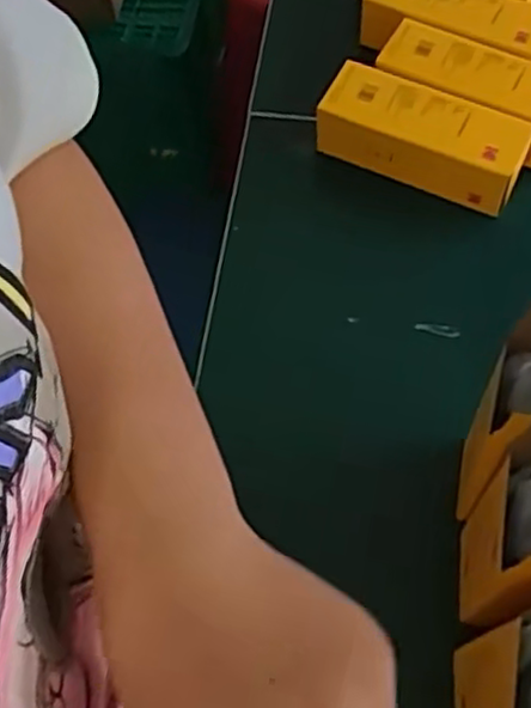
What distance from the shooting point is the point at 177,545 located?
10.59 inches

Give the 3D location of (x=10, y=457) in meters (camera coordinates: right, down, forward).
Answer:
(-0.061, 0.024, 0.197)

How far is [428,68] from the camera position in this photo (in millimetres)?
705

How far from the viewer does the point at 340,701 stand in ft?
0.788

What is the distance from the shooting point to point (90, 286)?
1.101ft

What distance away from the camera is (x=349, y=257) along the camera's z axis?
0.946 metres

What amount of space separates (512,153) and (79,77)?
1.405 ft

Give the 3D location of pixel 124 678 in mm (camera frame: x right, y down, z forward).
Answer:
(-42, 95, 253)

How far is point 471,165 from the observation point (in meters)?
0.666

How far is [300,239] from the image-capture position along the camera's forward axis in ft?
3.130

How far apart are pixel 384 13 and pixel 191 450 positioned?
0.589m

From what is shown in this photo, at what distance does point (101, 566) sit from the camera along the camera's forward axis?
0.266 metres

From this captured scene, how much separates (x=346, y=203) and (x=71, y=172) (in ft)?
1.886

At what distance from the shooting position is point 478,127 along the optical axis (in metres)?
0.680

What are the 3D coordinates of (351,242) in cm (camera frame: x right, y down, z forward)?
(9.8, -13.1, 93.1)

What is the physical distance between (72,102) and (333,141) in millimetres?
418

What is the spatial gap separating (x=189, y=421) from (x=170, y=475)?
2.8cm

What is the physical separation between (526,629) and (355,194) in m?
0.566
